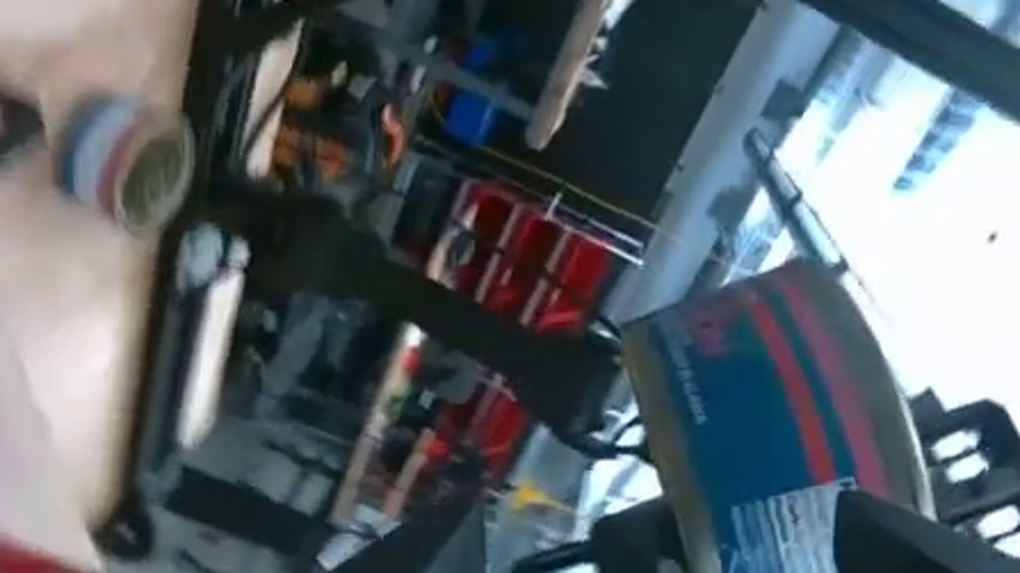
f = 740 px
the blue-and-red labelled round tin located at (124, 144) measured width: 89 mm
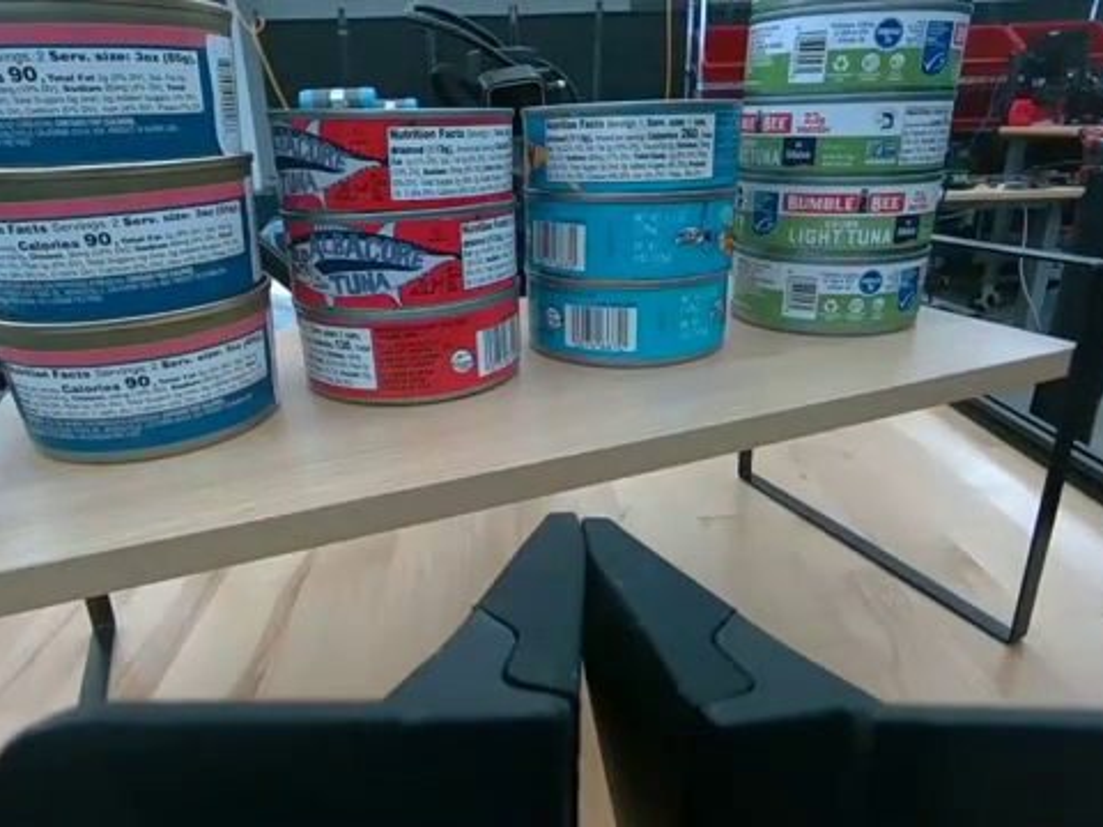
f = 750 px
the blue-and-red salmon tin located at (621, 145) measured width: 30 mm
